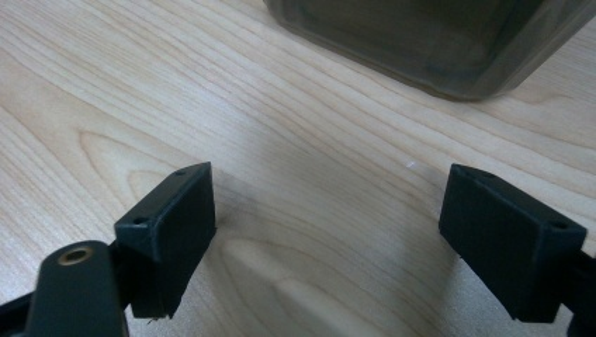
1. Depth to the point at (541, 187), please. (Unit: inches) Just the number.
4
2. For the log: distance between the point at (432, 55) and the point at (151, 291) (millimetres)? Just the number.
121
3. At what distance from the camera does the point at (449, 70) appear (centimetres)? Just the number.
12
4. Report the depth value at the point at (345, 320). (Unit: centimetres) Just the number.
9
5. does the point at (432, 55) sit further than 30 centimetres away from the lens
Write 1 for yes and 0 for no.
0
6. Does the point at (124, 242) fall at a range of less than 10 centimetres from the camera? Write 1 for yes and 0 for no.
1
